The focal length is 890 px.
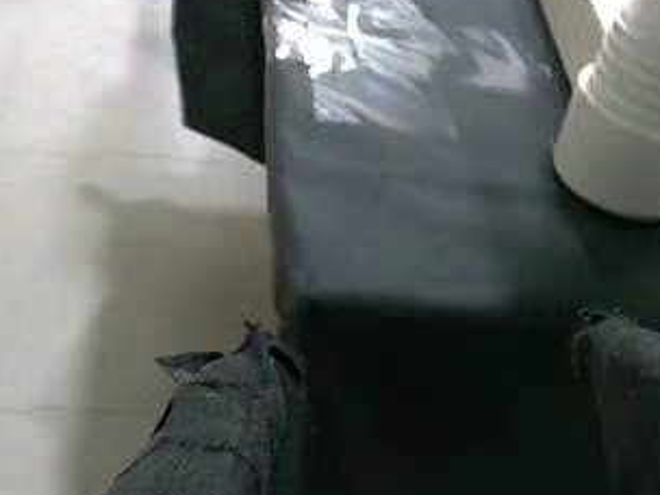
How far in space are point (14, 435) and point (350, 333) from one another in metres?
0.852

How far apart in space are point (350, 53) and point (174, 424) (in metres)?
0.260

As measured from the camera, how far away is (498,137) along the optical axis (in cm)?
29.4

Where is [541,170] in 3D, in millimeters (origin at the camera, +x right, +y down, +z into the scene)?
(69, -25, 282)

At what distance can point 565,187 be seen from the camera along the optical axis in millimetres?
278

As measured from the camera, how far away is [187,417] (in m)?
0.082

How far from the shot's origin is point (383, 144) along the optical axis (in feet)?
0.922

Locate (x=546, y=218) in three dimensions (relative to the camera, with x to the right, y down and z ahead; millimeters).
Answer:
(65, -9, 262)

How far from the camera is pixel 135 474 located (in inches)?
2.97

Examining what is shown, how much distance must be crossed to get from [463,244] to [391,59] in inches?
4.19

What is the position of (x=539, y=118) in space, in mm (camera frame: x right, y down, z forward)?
(75, -46, 310)

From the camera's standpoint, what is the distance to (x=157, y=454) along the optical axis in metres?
0.077

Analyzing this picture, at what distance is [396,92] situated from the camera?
0.308 metres

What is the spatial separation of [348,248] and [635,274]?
0.083m

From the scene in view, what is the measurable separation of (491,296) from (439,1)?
0.604 ft

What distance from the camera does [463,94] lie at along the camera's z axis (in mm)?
315

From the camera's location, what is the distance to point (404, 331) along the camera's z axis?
0.752ft

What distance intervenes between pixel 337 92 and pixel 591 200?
0.305 feet
